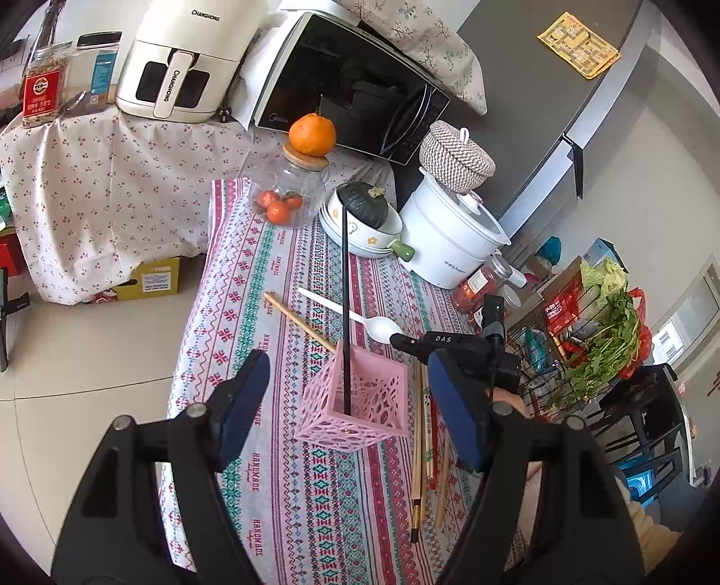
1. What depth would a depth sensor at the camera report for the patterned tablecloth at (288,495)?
Maybe 20.6 cm.
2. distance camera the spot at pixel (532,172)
60.5 cm, roughly.
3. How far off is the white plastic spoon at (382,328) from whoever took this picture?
It's roughly 39.0 cm from the lens.
